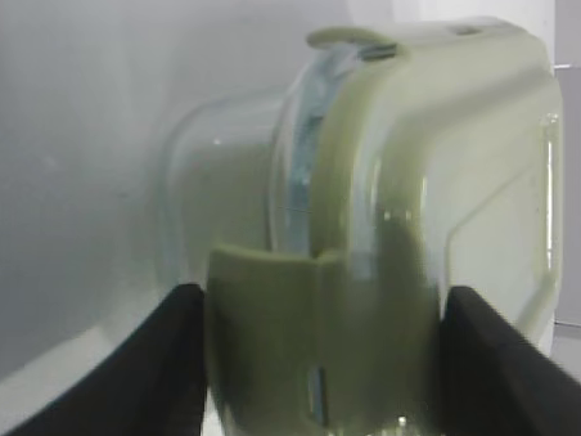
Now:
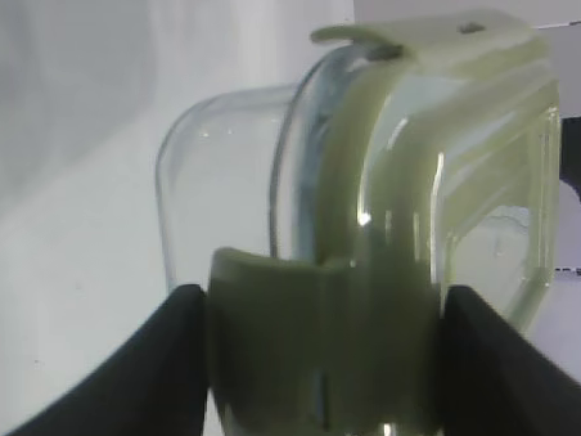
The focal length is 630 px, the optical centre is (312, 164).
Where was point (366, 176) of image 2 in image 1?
moved
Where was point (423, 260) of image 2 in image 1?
moved
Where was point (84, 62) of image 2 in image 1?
[210, 5]
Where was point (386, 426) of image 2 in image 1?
moved
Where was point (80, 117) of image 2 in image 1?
[195, 75]
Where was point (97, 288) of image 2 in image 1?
hidden
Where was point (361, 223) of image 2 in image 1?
moved
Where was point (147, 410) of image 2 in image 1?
on the gripper
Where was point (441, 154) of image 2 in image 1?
moved
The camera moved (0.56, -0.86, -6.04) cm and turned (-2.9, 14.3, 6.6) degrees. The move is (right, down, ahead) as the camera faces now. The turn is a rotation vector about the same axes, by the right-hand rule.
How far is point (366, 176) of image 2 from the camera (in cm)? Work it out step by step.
Match in image 1: it moved, so can't triangulate
Depth by eye ≈ 9.7 cm
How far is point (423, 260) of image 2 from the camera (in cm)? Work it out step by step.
Match in image 1: it moved, so can't triangulate
Depth by eye ≈ 10.2 cm
